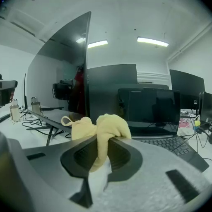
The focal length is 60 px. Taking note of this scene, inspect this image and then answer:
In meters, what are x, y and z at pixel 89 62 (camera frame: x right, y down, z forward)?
(-0.966, -2.620, 3.138)

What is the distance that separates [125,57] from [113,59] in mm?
623

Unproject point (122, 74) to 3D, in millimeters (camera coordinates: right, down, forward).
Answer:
(135, -252, 466)

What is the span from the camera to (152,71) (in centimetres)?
251.8

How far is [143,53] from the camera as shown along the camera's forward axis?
2313mm

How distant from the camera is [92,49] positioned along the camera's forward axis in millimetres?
2447

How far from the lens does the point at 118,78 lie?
477mm

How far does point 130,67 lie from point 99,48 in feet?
10.451

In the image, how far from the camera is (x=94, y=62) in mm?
3087

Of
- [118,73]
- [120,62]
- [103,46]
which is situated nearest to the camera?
[118,73]

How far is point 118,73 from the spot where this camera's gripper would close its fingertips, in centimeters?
49.5

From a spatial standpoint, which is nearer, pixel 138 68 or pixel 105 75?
pixel 105 75

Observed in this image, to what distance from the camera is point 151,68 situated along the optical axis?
8.177 ft

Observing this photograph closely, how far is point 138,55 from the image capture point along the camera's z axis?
8.052ft

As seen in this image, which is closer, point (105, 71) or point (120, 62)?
point (105, 71)

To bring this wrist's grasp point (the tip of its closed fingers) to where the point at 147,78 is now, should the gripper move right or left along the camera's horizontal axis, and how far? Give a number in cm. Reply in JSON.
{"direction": "right", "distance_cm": 215.1}

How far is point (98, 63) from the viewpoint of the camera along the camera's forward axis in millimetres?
3088

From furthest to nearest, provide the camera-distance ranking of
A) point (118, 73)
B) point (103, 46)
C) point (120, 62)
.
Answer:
point (120, 62) > point (103, 46) > point (118, 73)

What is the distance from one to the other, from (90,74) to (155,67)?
3.678 m

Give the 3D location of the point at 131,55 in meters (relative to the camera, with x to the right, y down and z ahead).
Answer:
(1.313, -2.541, 2.544)

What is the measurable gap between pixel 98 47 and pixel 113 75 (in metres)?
3.184

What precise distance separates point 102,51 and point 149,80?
286.4 cm

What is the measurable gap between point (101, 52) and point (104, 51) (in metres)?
0.208

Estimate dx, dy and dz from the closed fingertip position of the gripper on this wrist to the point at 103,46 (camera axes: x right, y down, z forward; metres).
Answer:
(-0.050, -2.838, 2.134)

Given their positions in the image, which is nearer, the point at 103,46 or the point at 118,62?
the point at 103,46

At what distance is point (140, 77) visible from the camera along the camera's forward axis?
273.7cm
